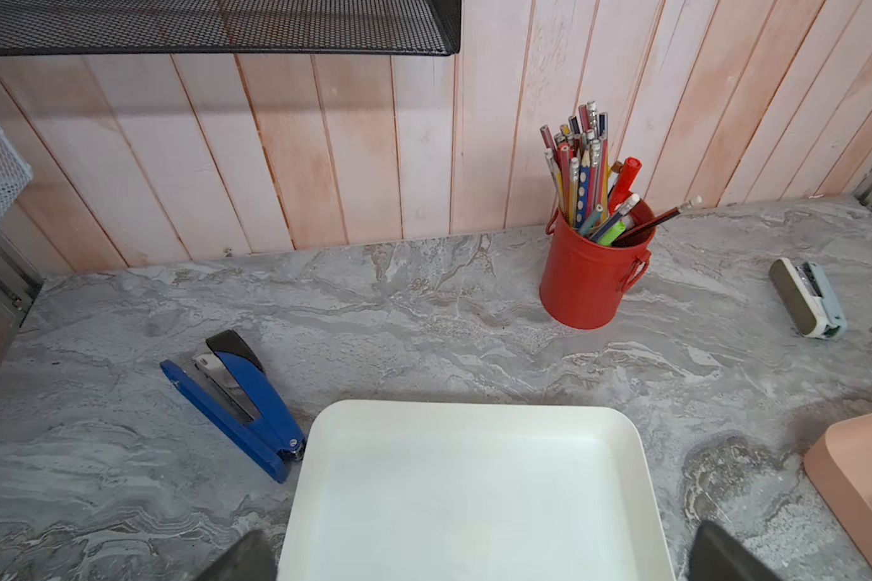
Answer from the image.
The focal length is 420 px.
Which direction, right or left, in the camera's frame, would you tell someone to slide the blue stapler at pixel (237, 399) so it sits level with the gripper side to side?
right

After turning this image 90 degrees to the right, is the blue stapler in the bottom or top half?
top

